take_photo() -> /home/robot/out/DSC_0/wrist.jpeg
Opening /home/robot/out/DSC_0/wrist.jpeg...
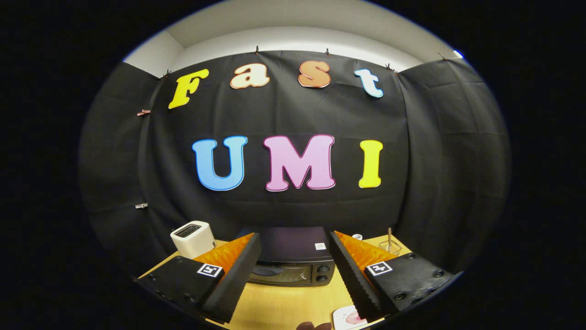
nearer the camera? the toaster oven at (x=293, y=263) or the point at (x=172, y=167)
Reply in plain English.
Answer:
The toaster oven at (x=293, y=263), it seems.
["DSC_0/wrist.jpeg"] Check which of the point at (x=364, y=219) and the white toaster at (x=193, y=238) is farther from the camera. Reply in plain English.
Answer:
The point at (x=364, y=219) is the farther one.
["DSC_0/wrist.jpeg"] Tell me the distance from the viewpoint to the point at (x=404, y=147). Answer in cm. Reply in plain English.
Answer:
I'd estimate 79.4 centimetres.
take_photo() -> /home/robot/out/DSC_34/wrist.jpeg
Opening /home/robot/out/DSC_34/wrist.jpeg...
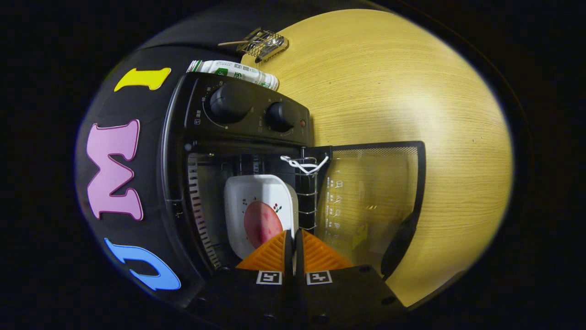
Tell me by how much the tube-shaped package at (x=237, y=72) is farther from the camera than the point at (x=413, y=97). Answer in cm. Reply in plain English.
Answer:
6.3 centimetres farther.
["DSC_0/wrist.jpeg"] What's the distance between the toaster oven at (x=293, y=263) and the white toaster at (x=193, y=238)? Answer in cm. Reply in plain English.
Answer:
Close to 44.5 centimetres.
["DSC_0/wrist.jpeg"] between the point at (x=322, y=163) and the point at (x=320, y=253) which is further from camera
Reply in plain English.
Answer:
The point at (x=322, y=163) is deeper.
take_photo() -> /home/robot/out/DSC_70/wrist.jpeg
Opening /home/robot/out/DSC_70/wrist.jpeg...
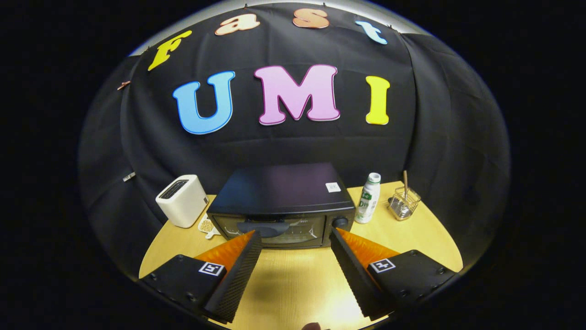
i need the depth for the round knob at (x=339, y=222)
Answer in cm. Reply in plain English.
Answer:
Somewhere near 27.4 centimetres.
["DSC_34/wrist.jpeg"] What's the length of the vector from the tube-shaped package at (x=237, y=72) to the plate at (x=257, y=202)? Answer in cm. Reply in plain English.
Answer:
I'd say 25.1 centimetres.
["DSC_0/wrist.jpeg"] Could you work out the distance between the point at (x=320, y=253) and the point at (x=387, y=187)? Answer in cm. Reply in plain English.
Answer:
Straight line: 65.8 centimetres.
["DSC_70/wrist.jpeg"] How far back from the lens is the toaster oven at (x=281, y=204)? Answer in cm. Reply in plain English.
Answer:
Roughly 29.7 centimetres.
